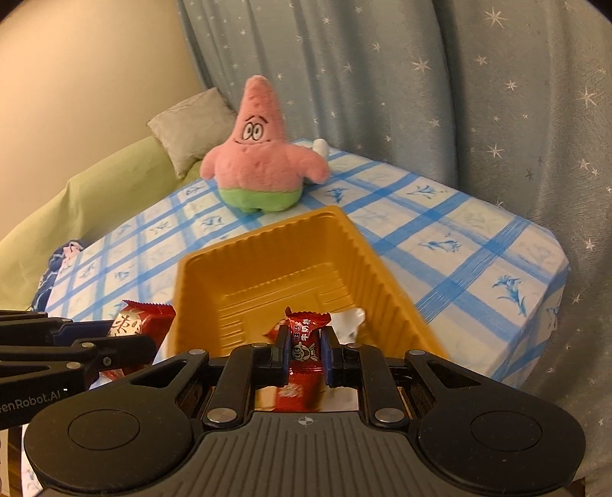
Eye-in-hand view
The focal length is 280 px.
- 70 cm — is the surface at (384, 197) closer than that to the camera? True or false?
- true
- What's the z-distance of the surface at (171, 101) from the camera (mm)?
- It's roughly 1358 mm from the lens.
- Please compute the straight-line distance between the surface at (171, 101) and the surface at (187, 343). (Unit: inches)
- That's roughly 65.4 in.
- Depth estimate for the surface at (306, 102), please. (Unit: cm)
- It's 78.3 cm away.
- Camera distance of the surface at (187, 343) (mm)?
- 256 mm or so.
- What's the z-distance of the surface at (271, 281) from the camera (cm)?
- 37.7 cm from the camera.
